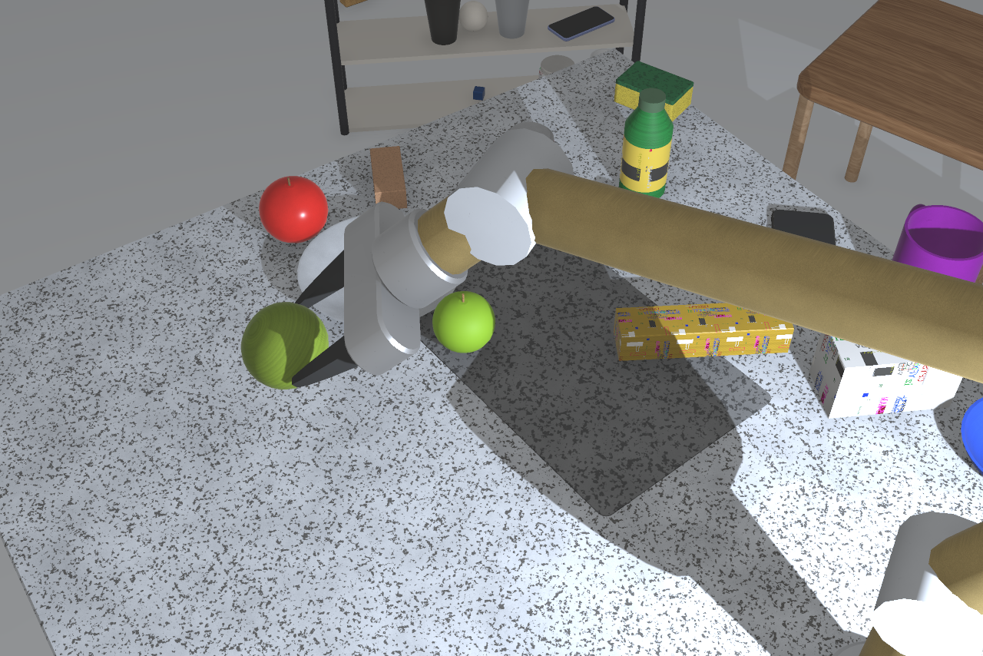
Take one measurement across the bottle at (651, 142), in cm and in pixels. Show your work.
Real span ≈ 5.4 cm
Edge pixels: (623, 138), (670, 145)
Apparent span = √((670 - 623)² + (145 - 138)²) = 48 px
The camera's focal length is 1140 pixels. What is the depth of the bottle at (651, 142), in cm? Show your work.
Distance from the camera = focal length × real span / apparent span = 1140 × 5.4 / 48 = 128.2 cm
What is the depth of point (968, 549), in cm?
72.6
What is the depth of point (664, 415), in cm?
112.8
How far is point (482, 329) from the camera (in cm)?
115.3
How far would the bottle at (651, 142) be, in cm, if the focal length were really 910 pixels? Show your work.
Distance from the camera = focal length × real span / apparent span = 910 × 5.4 / 48 = 102.4 cm
